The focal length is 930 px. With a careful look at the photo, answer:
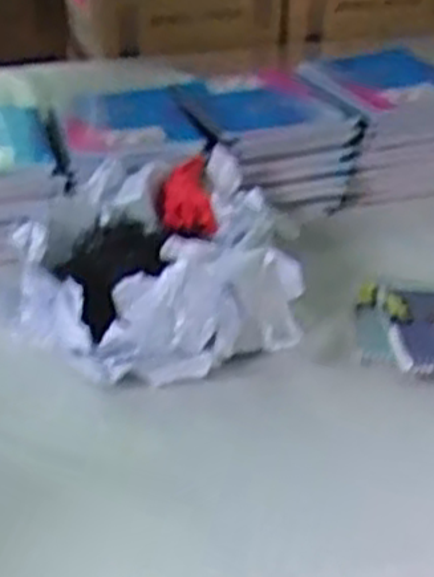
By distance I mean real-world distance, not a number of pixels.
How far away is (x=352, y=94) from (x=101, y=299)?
1.648ft

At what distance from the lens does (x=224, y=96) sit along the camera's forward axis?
4.048 ft

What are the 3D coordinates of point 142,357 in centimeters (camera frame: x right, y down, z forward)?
(-6.7, 6.2, 82.7)

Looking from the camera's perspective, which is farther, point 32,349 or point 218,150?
point 218,150

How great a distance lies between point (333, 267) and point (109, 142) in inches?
12.13

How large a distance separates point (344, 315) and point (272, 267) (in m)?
0.18

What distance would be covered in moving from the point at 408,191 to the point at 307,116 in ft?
0.55

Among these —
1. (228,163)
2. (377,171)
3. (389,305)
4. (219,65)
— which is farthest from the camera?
(219,65)

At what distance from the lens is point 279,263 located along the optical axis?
82.8 centimetres

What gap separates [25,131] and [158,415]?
460 mm

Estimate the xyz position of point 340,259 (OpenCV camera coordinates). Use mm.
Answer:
(153, -35, 1170)

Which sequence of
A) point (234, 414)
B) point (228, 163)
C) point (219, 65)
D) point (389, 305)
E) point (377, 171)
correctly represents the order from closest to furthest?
point (234, 414) → point (389, 305) → point (228, 163) → point (377, 171) → point (219, 65)

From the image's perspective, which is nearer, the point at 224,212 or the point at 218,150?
the point at 224,212

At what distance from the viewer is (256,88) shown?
4.035 feet

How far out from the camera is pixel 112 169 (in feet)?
3.39

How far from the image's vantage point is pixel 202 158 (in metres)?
1.06

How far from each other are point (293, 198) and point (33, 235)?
0.38 metres

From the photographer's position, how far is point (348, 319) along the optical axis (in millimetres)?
974

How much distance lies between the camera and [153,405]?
2.714 feet

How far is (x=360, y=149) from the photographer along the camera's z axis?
1.18 metres

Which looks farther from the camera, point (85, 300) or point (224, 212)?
point (224, 212)

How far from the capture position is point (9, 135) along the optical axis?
3.623 ft

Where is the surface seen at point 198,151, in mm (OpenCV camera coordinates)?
(-22, -152, 1063)
